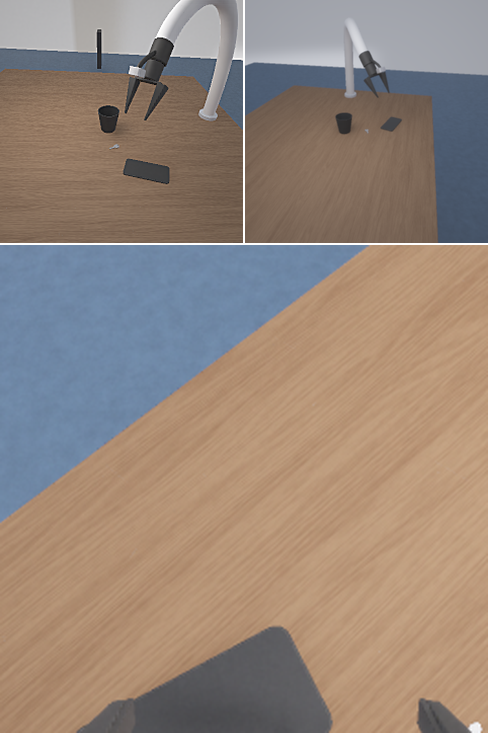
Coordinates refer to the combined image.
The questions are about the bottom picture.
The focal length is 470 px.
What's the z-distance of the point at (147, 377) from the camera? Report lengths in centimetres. About 165.8cm.
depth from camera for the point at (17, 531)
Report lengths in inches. 15.5in or so.
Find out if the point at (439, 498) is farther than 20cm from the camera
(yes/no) yes
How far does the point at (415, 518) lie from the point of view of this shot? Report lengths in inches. Depth: 13.2in.
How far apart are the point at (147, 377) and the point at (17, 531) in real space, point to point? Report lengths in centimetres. It's about 133.7cm.
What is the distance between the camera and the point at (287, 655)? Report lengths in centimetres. 30.0cm.
